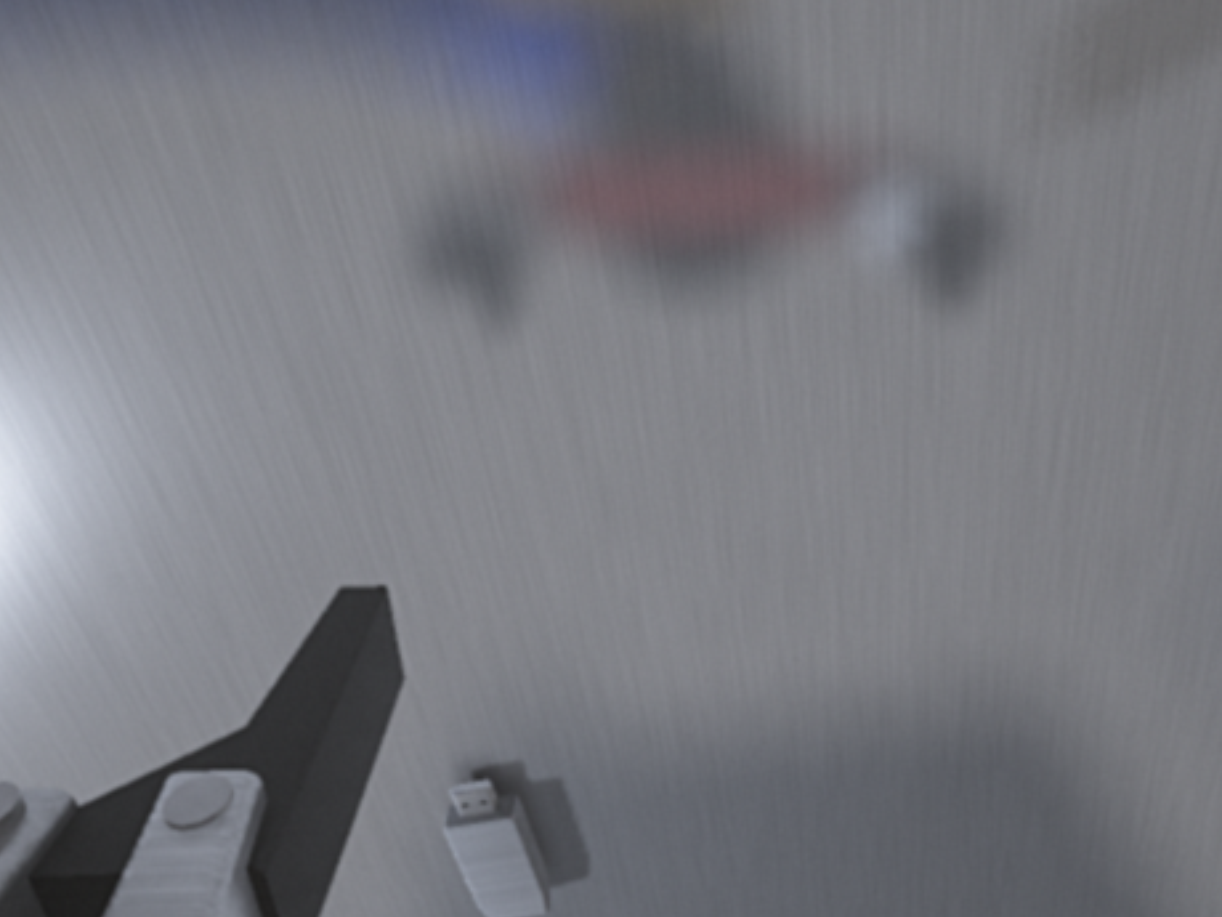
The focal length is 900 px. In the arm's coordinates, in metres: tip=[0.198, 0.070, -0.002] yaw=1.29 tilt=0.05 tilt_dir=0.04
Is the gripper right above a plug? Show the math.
Plug: at (498, 851)
Where the gripper would land: (765, 404)
Gap right in the image ≈ -0.052 m
Gap up in the image ≈ -0.094 m
Image right, in the arm's axes = (cos(yaw), sin(yaw)) = (cos(1.29), sin(1.29)) = (0.277, 0.961)
Image up, in the arm's axes = (-sin(yaw), cos(yaw)) = (-0.961, 0.277)
Move = gap right · image right + gap up · image up = -0.052 · (0.277, 0.961) + (-0.094) · (-0.961, 0.277) = (0.076, -0.076) m
New position = tip + move = (0.198, 0.070) + (0.076, -0.076) = (0.274, -0.006) m
Distance to move = √(0.076² + (-0.076)²) = 0.107 m
Lined up (within 0.02 m)? 0.107 ≥ 0.02, so no
